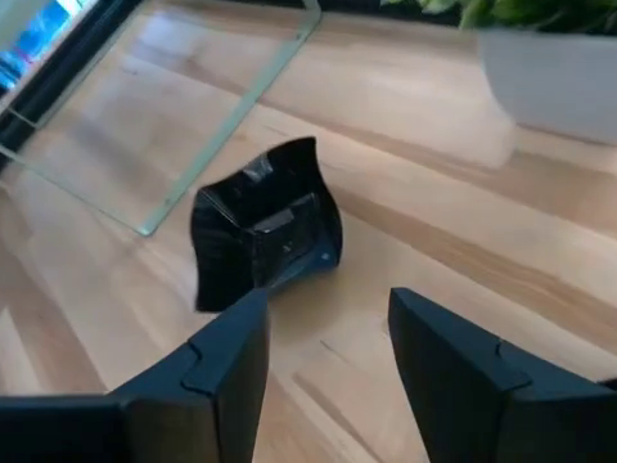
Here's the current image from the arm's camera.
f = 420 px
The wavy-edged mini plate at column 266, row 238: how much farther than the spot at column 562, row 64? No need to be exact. approximately 3 inches
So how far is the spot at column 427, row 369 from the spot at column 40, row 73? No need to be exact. approximately 25 inches
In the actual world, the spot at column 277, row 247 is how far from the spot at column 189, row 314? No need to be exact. approximately 3 inches
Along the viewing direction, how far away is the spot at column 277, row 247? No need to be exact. approximately 9 inches
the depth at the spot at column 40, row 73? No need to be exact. approximately 21 inches
